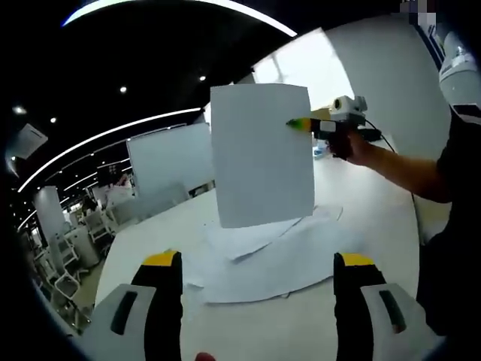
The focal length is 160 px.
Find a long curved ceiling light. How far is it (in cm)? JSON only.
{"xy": [194, 109], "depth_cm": 414.8}
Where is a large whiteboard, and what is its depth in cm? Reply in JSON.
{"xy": [170, 157], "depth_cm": 123.2}
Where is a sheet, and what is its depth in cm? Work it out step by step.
Location: (263, 157)
Edges: (212, 157), (311, 152)
Size in pixels = sqrt((311 - 212)**2 + (157 - 152)**2) = 99 px
Physical size ~ 20.9 cm
Depth = focal length * physical size / size in pixels = 160 * 20.9 / 99 = 33.8 cm
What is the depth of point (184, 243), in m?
0.438
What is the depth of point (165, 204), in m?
1.027
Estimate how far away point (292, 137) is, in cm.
31.9
